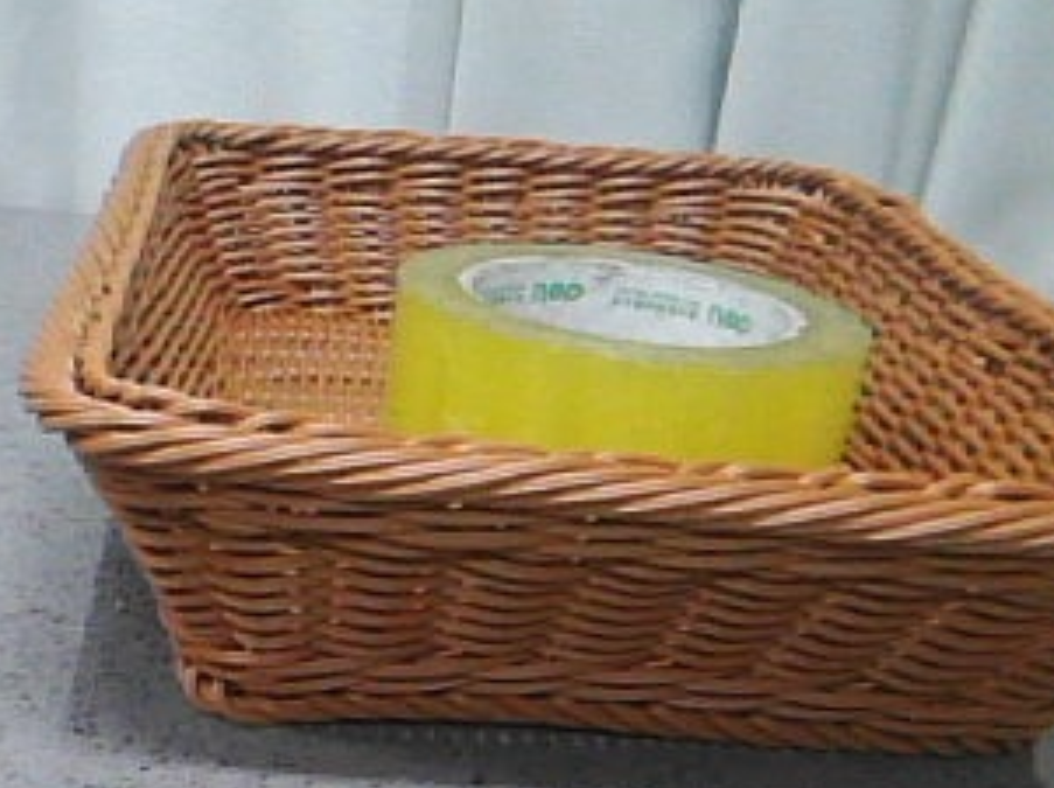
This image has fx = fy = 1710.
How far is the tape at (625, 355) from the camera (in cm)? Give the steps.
Actual size ≈ 10.5 cm
Edge pixels: (394, 332), (864, 374)
Size in pixels = √((864 − 394)² + (374 − 332)²) = 472 px
Depth = focal length × actual size / size in pixels = 1710 × 10.5 / 472 = 38.0 cm
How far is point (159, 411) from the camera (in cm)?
28.4
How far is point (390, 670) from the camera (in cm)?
32.2
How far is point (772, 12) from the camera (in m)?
0.718
